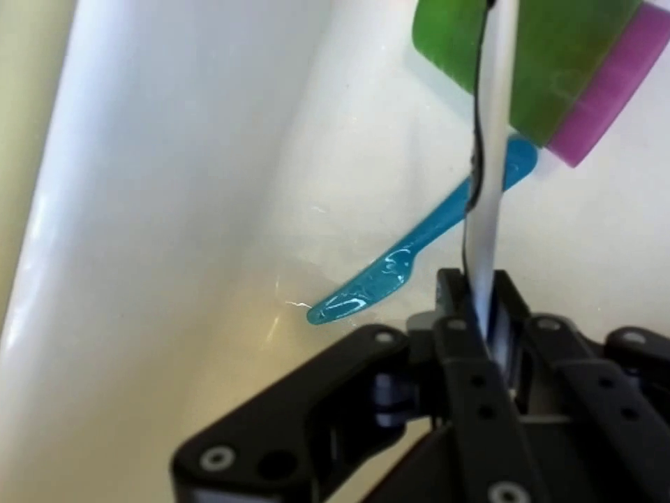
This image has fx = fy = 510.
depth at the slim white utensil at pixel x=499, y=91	14.3cm.
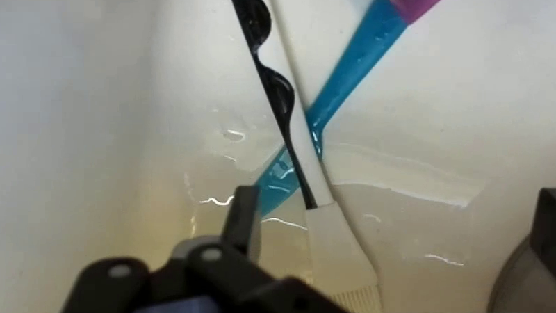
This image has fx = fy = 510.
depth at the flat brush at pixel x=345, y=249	31.3cm.
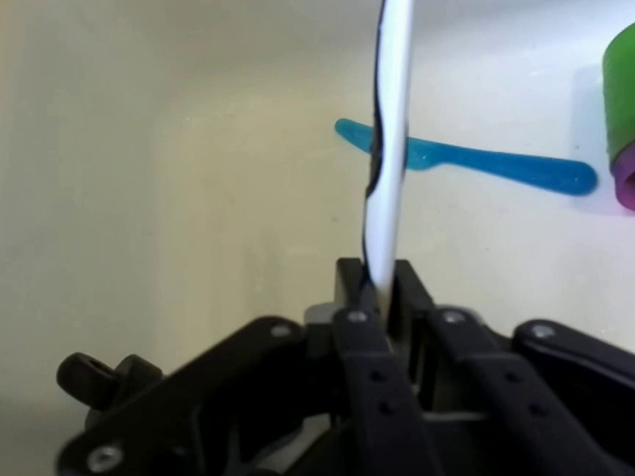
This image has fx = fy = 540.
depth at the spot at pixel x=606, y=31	38.9cm.
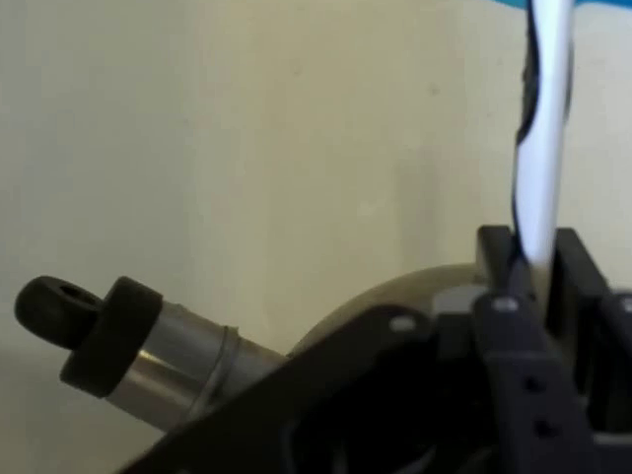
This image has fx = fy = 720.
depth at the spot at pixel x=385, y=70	36.8cm.
